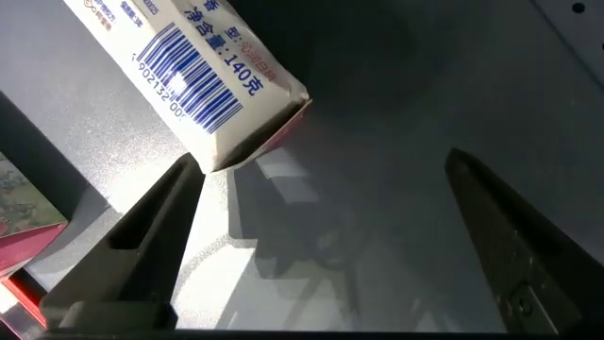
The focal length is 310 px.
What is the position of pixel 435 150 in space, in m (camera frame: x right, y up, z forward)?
(0.071, 0.010, 0.166)

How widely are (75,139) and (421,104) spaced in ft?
0.584

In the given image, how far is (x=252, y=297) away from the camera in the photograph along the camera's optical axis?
0.163 metres

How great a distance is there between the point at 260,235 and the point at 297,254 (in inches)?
0.88

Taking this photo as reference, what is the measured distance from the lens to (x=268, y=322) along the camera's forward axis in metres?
0.164

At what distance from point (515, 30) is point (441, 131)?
6.8cm

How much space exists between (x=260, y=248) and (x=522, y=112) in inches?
6.28

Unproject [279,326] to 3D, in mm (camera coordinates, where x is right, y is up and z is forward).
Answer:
(-12, -83, 164)

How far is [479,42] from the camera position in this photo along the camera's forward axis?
0.166 metres

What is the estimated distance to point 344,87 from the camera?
16.2cm

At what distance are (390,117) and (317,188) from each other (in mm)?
54

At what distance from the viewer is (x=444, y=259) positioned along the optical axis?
169 mm

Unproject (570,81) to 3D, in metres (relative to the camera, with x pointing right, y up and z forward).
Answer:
(0.146, 0.048, 0.169)

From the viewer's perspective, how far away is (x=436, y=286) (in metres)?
0.169

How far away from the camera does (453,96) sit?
0.166 meters

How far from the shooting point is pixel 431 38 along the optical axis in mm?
164

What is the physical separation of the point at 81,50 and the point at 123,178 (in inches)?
2.61

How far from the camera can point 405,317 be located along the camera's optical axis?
16.9 cm
